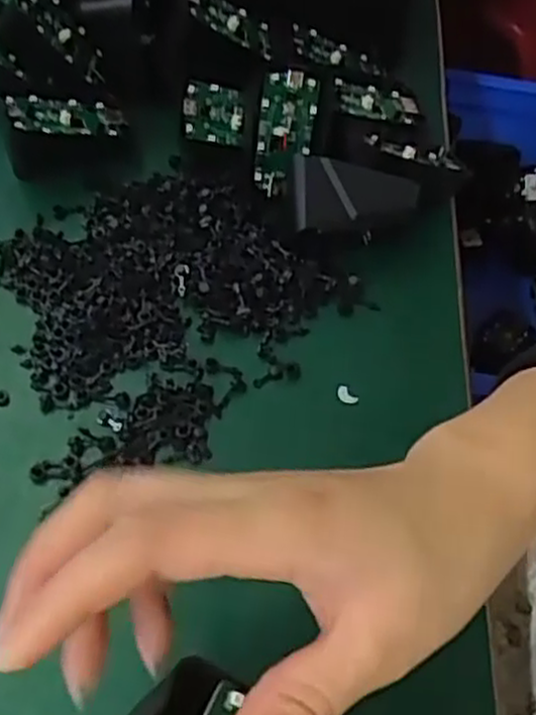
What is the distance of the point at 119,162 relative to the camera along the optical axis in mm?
427

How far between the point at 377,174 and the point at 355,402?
0.11 meters

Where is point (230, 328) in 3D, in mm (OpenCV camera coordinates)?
(-18, -14, 377)

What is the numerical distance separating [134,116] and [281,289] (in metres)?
0.15

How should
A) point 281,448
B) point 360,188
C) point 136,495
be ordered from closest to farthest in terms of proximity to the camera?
1. point 136,495
2. point 281,448
3. point 360,188

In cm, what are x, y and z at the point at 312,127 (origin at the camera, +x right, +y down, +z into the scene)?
(2.4, -12.3, 41.9)

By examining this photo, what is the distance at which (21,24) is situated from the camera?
41.7 centimetres

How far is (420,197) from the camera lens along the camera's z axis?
1.269ft

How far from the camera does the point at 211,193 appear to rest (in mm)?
416

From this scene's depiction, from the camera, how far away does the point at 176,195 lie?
1.373ft

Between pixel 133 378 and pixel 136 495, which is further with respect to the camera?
pixel 133 378

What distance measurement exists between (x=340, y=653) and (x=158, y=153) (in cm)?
31.4

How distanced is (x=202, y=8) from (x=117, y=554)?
32.7 centimetres

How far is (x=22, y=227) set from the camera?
1.343ft

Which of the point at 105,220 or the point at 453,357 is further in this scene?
the point at 105,220

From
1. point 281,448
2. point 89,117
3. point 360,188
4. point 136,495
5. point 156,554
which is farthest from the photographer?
point 89,117

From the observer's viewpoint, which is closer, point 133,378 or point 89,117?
point 133,378

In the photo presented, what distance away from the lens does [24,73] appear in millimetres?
446

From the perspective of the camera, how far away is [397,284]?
0.39 meters

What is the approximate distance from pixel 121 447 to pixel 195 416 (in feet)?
0.11

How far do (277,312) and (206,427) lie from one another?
70mm

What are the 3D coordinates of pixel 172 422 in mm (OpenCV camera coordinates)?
(-42, 28, 346)

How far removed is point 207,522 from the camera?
205 mm
